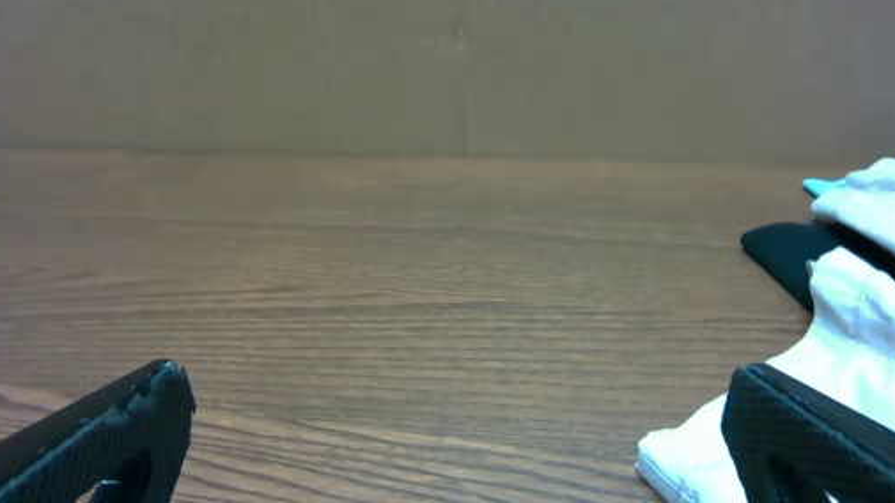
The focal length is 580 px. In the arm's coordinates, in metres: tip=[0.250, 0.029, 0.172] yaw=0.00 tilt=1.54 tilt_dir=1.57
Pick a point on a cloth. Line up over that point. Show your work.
Cloth: pixel (881, 355)
Where the gripper would land: below the image
Error right in the image ≈ 0.218 m
Error up in the image ≈ 0.164 m
Image right, in the arm's axes = (cos(yaw), sin(yaw)) = (cos(0.00), sin(0.00)) = (1.000, 0.000)
Image up, in the arm's axes = (-sin(yaw), cos(yaw)) = (0.000, 1.000)
Move = error right × image right + error up × image up = 0.218 × (1.000, 0.000) + 0.164 × (0.000, 1.000) = (0.218, 0.164) m
New position = tip + move = (0.250, 0.029) + (0.218, 0.164) = (0.468, 0.193) m
Distance to move = √(0.218² + 0.164²) = 0.273 m
Lined up to begin with (within 0.02 m)? 0.273 ≥ 0.02, so no
